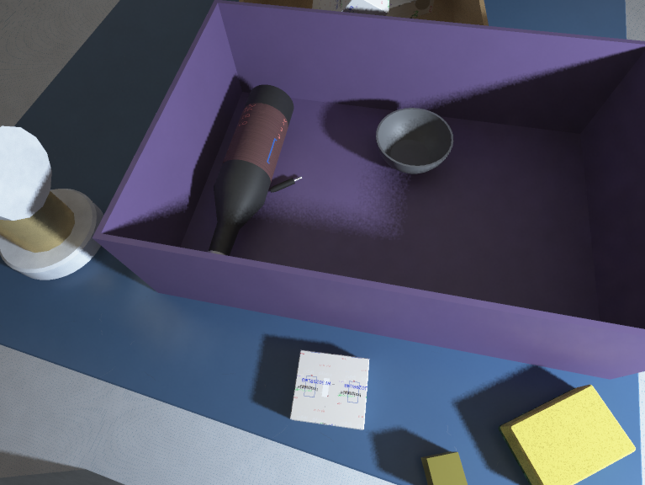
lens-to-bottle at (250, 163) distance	0.571 meters
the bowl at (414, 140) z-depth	0.664 meters
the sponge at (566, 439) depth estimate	0.438 meters
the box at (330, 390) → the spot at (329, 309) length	0.096 meters
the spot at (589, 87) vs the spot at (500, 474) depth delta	0.128 meters
